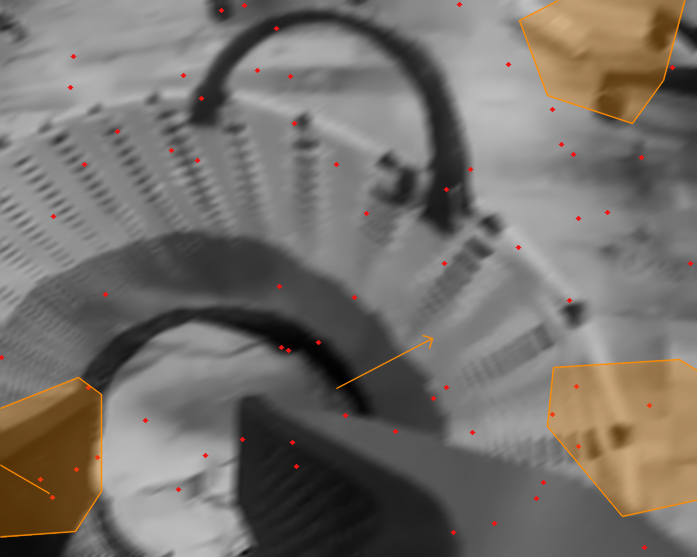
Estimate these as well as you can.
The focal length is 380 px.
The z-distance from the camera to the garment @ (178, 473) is 0.343 m.
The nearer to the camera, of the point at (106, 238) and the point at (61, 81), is the point at (106, 238).
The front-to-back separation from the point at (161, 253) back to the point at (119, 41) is 0.575 m.
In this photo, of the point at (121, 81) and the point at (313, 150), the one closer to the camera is the point at (313, 150).
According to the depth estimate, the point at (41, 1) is 1.151 m from the camera.
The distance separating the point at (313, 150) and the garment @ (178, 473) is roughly 0.339 m.
